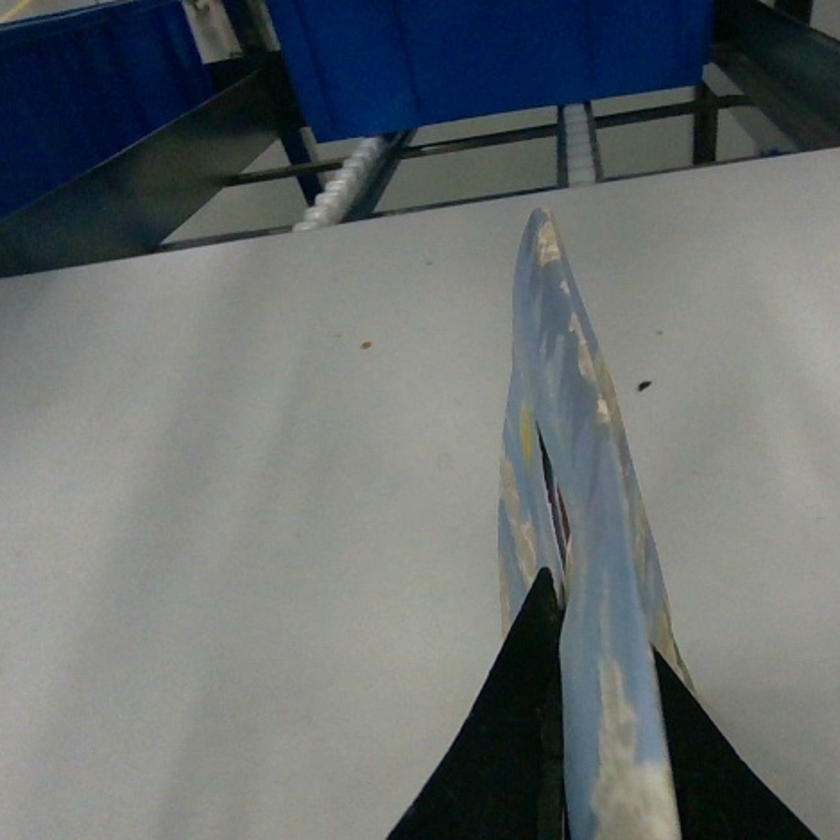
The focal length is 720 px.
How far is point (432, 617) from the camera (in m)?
0.24
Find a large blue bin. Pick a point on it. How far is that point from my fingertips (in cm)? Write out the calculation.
Where the fingertips would meet: pixel (565, 584), depth: about 10.1 cm
Large blue bin: pixel (387, 56), depth: about 76.0 cm
Ahead = object depth - fingertip depth = 76.0 - 10.1 = 65.9 cm
Right of the fingertips: about -13.1 cm
Down from the fingertips: about -41.4 cm
Distance = sqrt(ahead^2 + right^2 + down^2) = sqrt(65.9^2 + (-13.1)^2 + (-41.4)^2) = 78.9 cm
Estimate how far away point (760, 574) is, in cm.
22.3
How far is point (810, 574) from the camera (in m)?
0.22
